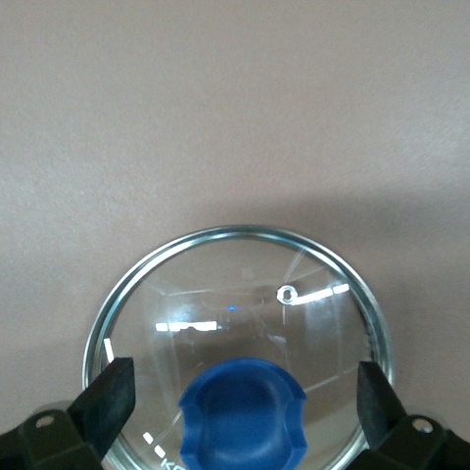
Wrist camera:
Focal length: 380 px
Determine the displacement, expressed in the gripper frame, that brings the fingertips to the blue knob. left by 0 cm; down by 2 cm; forward by 0 cm
